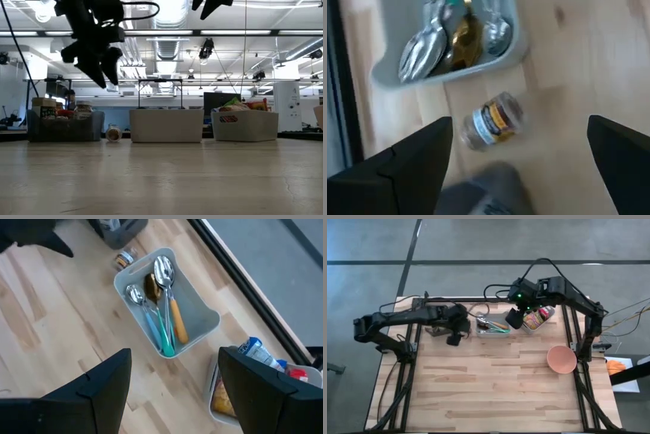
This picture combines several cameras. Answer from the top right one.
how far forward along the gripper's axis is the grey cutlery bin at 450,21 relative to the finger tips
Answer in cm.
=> Around 16.1 cm to go.
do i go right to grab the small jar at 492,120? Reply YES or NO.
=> NO.
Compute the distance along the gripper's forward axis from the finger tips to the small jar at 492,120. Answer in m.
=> 0.098 m or so.
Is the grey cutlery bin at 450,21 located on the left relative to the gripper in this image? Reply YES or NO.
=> YES.
